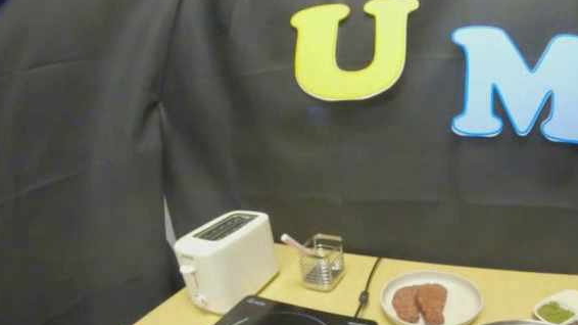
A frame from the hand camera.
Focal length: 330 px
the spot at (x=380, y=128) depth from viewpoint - 0.826 metres
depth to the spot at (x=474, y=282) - 0.632 metres
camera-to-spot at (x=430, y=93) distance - 0.747 metres
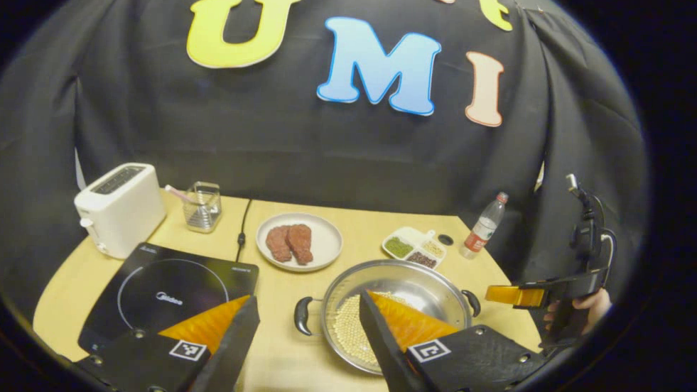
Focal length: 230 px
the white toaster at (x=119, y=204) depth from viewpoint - 0.296 metres
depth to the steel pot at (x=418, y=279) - 0.459 metres
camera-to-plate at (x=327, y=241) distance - 0.594 metres
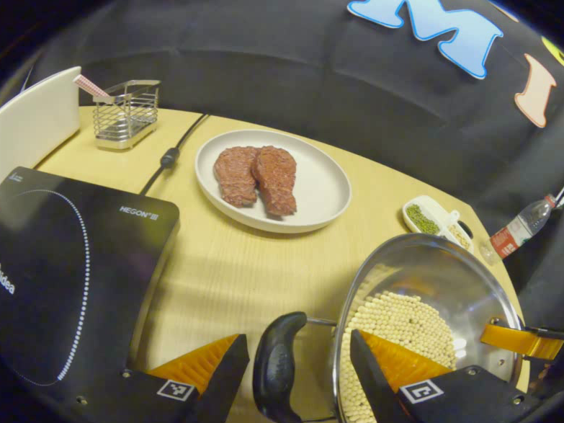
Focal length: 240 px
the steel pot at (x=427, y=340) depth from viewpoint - 0.185 metres
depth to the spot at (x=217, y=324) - 0.171 metres
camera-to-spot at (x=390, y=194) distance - 0.422 metres
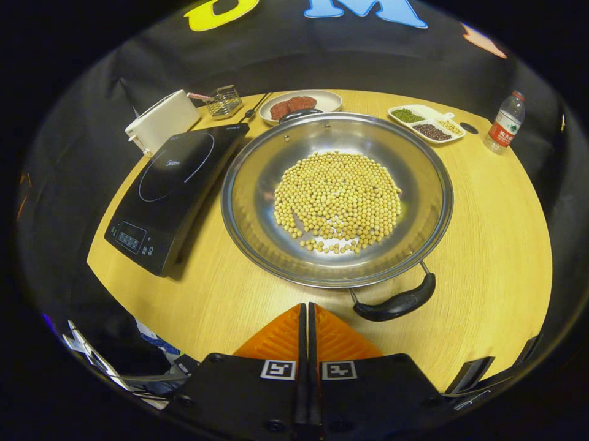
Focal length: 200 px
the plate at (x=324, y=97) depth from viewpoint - 0.445 metres
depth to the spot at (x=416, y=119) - 0.333 metres
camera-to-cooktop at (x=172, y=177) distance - 0.313 metres
